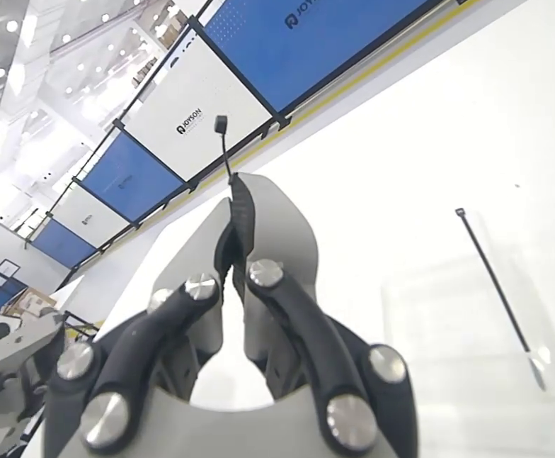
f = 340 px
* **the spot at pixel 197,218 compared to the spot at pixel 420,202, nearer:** spot at pixel 420,202
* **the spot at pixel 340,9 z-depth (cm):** 208
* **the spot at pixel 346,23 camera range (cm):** 214
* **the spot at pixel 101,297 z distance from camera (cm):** 322
